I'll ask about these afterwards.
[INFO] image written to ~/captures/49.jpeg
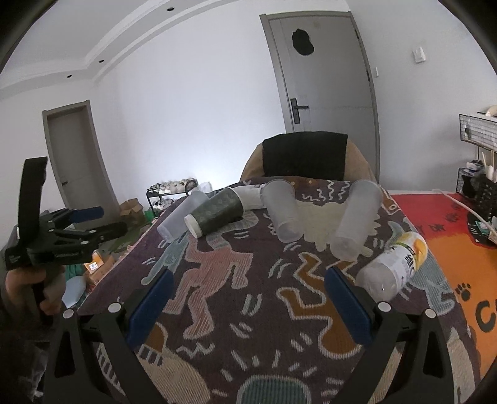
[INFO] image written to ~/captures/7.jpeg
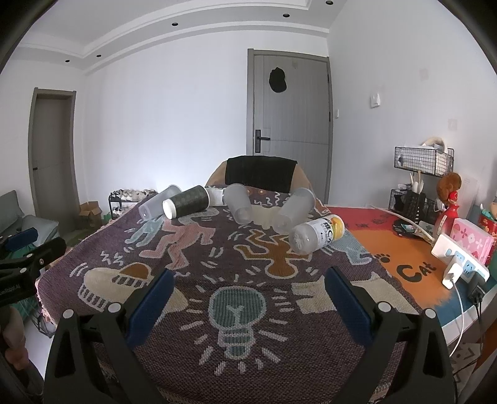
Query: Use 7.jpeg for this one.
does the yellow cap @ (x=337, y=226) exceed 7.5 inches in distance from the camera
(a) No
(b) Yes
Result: (b) Yes
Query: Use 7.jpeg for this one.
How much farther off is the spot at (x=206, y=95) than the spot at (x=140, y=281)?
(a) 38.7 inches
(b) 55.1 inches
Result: (b) 55.1 inches
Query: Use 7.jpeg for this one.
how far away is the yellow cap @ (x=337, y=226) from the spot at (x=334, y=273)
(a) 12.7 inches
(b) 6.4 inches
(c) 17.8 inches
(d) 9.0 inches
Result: (a) 12.7 inches
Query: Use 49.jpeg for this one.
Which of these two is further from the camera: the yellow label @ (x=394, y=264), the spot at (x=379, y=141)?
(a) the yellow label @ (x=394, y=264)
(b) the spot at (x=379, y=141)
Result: (b) the spot at (x=379, y=141)
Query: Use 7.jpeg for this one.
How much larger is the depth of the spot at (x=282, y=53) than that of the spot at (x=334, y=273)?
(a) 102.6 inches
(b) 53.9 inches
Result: (b) 53.9 inches
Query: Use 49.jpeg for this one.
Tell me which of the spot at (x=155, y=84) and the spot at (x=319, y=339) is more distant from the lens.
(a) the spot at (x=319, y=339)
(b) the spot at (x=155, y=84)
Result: (b) the spot at (x=155, y=84)
